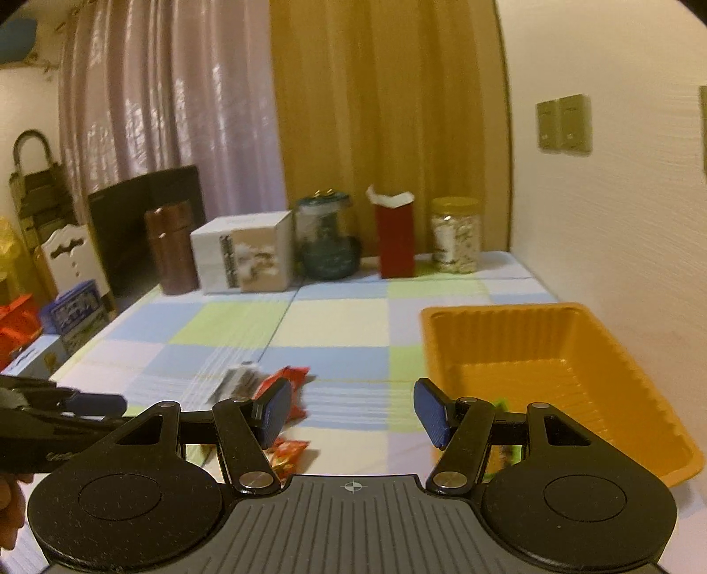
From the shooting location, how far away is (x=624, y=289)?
30.6 cm

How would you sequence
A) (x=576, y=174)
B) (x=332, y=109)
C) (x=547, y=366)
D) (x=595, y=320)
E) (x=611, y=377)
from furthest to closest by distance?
(x=332, y=109)
(x=576, y=174)
(x=547, y=366)
(x=595, y=320)
(x=611, y=377)

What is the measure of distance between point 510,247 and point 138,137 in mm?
1844

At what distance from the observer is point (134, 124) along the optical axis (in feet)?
4.355

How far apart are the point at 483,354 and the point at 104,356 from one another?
1.930 ft

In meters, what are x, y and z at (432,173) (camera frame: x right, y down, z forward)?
(0.172, -0.283, 0.658)

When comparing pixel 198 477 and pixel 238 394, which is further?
pixel 238 394

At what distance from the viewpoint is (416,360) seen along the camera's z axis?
1.297ft

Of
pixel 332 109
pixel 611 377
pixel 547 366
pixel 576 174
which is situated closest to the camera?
pixel 611 377

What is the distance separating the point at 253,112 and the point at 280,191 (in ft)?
1.417

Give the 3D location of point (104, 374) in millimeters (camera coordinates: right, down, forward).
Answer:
(-386, 108, 401)

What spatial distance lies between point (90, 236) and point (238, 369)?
146.4 centimetres

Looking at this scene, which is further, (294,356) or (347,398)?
(294,356)

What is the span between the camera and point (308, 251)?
24.84 inches

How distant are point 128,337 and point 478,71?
0.880 metres

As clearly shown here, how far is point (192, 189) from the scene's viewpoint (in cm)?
98.6

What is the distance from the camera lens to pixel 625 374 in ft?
0.769

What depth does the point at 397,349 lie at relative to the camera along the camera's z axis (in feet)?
1.387

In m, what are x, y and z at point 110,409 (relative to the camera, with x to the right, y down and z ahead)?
(-0.199, 0.085, 0.210)

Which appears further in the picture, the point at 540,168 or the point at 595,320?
the point at 540,168

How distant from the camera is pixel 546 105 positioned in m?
0.415

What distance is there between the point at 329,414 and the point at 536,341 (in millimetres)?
255

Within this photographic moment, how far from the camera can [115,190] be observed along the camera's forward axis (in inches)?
30.74
